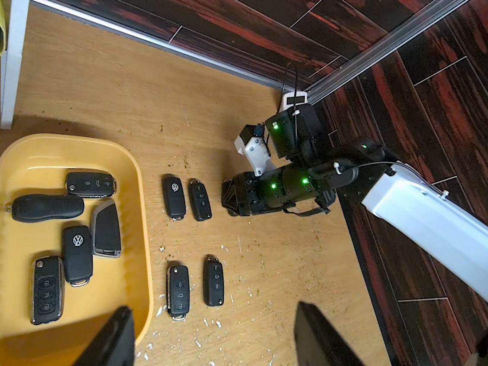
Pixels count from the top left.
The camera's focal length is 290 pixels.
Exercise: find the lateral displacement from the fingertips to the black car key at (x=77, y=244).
171 millimetres left
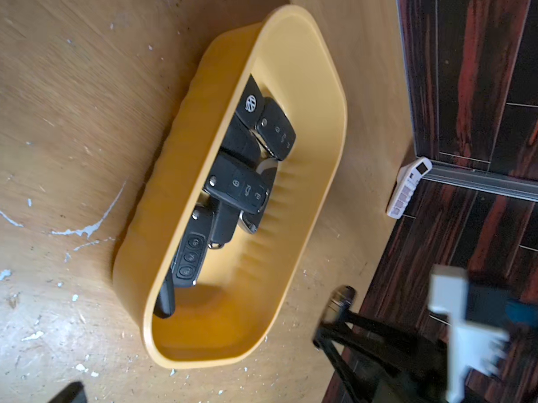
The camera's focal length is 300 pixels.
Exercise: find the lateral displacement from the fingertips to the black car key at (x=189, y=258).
33 millimetres left
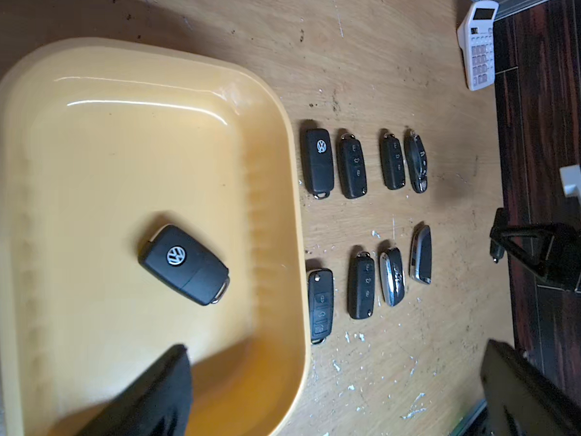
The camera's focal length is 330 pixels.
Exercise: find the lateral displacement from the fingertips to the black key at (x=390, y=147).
78 millimetres right
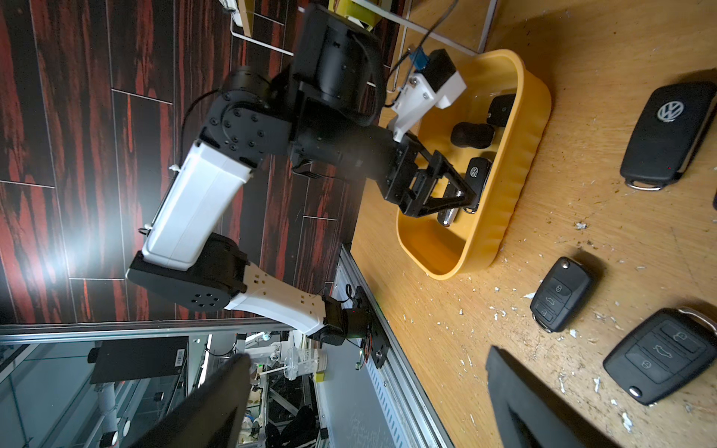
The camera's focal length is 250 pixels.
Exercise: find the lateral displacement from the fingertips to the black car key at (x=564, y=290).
176 millimetres right
